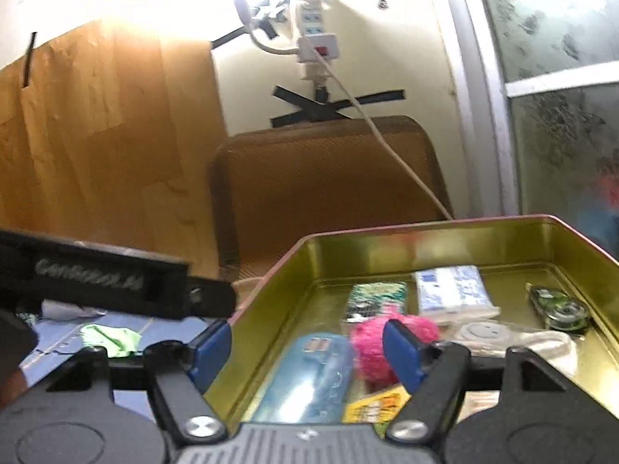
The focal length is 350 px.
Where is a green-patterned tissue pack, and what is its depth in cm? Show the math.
Location: (376, 301)
Edge pixels: (347, 305), (405, 297)
Apparent span = √((405 - 347)² + (305 - 297)²) = 59 px
Actual span ≈ 5.7 cm
Distance from the camera = focal length · actual span / apparent span = 350 · 5.7 / 59 = 33.8 cm
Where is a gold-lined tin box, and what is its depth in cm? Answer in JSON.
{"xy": [493, 242], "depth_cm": 35.4}
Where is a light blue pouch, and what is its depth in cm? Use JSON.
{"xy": [309, 378], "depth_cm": 22.0}
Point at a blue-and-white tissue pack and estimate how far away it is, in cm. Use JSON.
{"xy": [452, 294], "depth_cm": 31.6}
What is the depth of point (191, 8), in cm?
48.9
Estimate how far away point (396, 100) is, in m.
0.547
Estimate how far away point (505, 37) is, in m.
0.412
